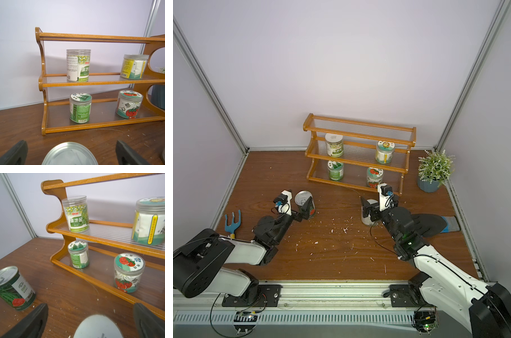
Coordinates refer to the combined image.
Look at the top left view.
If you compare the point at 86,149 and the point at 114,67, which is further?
the point at 114,67

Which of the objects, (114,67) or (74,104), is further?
(114,67)

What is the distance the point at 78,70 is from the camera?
312 millimetres

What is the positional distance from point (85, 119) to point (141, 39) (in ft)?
1.086

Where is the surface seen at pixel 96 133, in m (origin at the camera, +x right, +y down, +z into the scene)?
(0.047, 0.167, 0.323)

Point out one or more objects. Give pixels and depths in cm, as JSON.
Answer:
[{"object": "tall green-label jar", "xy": [78, 65], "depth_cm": 30.8}, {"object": "tomato-lid jar", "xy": [129, 106], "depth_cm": 37.4}, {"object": "leaf-lid jar", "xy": [81, 108], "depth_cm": 31.9}, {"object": "yellow-label jar", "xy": [134, 67], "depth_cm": 38.3}, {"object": "shelf", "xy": [102, 83], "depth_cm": 32.6}]

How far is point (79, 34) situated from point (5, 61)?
1.177 feet

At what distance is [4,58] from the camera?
0.387 metres

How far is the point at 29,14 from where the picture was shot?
39.7cm

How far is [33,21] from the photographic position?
1.348 feet

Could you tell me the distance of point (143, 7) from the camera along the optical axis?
2.231 feet

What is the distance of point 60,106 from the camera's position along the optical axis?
433mm

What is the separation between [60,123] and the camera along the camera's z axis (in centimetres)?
33.5

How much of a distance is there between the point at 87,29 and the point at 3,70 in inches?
18.62

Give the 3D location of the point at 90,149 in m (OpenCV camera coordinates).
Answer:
(0.022, 0.184, 0.267)

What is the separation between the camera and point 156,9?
2.262ft

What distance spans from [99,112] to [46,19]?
1.534 feet

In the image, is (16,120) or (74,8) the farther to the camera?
(74,8)
